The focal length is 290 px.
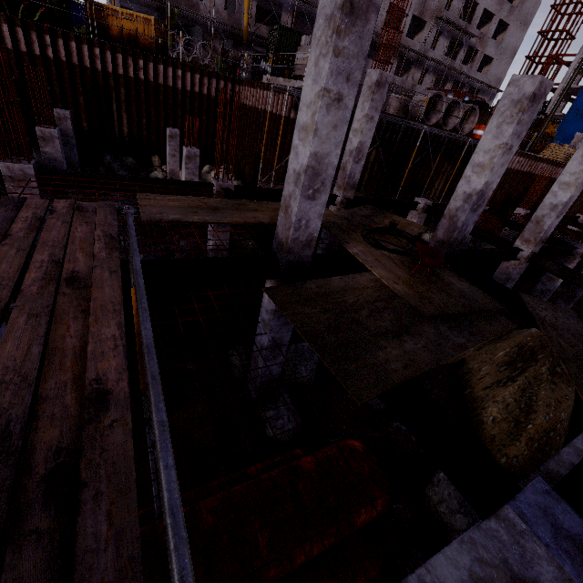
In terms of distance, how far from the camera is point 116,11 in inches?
620

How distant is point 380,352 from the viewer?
404 centimetres

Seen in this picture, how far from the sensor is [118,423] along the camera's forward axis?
48.1 inches

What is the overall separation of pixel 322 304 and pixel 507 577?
3462mm

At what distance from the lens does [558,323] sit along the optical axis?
6000 millimetres

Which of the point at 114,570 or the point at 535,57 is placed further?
the point at 535,57

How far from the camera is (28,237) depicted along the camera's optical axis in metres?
2.25

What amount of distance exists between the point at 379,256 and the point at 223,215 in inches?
153

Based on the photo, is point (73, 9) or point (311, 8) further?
point (311, 8)

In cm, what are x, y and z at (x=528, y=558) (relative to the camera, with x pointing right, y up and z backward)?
(195, -220, -239)

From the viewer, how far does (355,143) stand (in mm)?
10625

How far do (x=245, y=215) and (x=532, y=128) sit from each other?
31.8 metres

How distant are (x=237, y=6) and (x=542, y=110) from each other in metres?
30.0

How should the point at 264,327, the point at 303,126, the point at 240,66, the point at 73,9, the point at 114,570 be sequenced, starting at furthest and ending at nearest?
the point at 240,66
the point at 73,9
the point at 264,327
the point at 303,126
the point at 114,570

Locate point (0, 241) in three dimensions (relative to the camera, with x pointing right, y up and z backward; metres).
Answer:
(-2.13, 0.36, -2.13)

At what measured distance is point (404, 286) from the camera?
19.1ft

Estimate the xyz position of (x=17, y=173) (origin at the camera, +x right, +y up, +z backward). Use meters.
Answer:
(-6.50, 2.80, -6.93)

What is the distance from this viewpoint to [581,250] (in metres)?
13.0

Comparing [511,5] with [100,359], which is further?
[511,5]

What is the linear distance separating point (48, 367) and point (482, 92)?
65.3m

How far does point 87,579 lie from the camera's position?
32.9 inches

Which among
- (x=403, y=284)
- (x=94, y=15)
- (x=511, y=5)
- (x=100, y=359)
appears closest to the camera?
(x=100, y=359)

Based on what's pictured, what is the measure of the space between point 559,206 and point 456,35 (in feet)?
153
